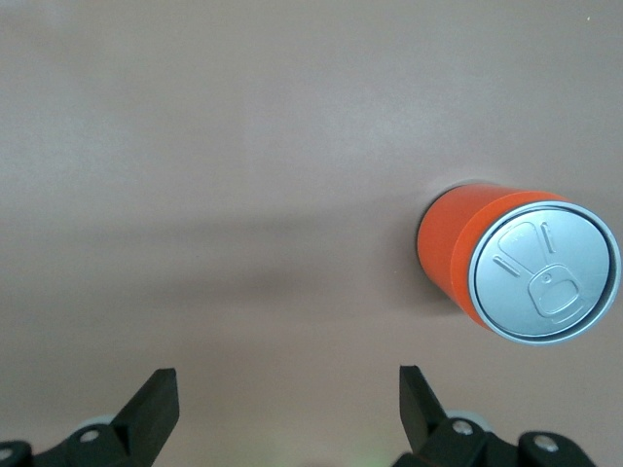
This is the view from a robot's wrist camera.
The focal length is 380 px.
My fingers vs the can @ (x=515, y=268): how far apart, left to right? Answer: About 23 centimeters right, I think.
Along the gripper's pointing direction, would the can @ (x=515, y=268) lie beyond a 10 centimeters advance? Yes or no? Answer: Yes
